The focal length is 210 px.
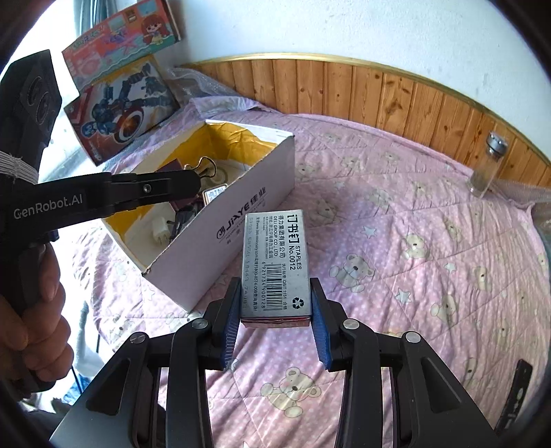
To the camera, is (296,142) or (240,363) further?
(296,142)

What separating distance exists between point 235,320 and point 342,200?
0.345 m

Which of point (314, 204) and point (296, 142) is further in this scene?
point (296, 142)

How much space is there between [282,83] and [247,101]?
157 millimetres

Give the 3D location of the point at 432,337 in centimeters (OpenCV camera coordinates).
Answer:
(22.7, 15.6, 20.8)

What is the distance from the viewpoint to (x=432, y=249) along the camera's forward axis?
0.297 m

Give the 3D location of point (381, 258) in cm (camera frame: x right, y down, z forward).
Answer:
(17.1, 4.8, 30.2)

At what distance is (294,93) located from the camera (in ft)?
2.023

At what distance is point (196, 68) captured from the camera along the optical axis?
0.700 m

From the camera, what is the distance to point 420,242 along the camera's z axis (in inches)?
12.16

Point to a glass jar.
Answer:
[487,165]

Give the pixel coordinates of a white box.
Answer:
(241, 220)

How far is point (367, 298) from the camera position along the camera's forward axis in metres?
0.265

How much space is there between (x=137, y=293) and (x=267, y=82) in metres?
0.743

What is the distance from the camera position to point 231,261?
1.039ft

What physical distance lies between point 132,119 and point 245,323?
905 millimetres

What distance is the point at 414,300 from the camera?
249 mm

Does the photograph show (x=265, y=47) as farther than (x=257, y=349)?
Yes

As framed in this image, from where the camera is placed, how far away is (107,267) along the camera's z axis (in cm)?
32.3
